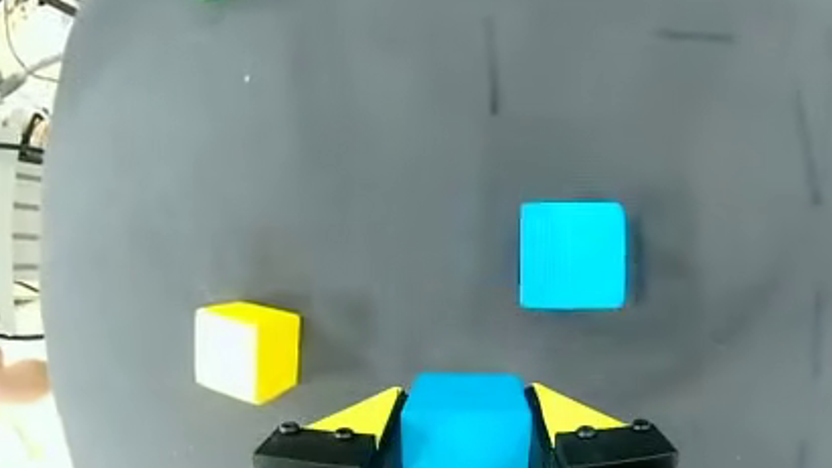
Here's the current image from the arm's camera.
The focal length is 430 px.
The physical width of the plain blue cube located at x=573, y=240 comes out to 1.2 inches.
